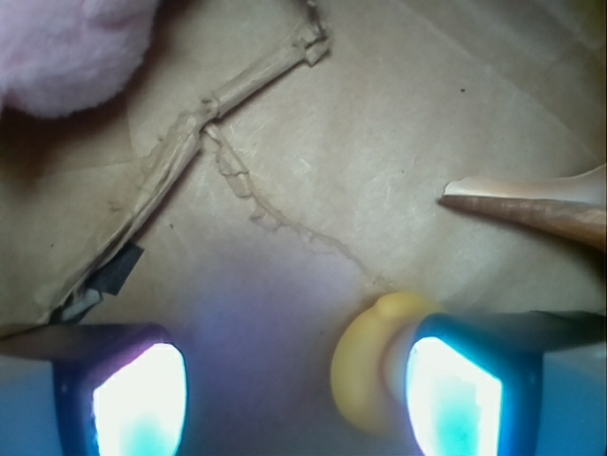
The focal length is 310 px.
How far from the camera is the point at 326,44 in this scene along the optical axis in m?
0.078

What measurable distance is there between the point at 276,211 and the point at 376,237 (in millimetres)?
25

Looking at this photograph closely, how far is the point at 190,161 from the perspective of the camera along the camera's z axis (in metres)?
0.075

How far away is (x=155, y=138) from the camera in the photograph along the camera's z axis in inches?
2.96

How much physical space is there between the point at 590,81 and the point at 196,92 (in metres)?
0.106

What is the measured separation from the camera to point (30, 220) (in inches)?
2.88

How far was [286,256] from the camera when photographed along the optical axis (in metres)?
0.076

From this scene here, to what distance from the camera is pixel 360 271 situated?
77 mm

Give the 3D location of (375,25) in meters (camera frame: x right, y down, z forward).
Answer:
(0.023, -0.054, 0.079)

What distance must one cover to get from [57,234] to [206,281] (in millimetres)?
39

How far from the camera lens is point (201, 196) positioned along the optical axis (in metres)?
0.076

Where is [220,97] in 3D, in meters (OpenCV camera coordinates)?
(-0.017, -0.033, 0.075)

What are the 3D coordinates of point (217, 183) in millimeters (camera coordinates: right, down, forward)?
(-17, -12, 76)

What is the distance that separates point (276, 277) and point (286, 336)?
0.015 metres

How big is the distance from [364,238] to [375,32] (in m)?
0.054

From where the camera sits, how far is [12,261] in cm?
7.3

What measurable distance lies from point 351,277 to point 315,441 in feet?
0.137

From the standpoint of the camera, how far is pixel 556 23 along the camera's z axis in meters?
0.073
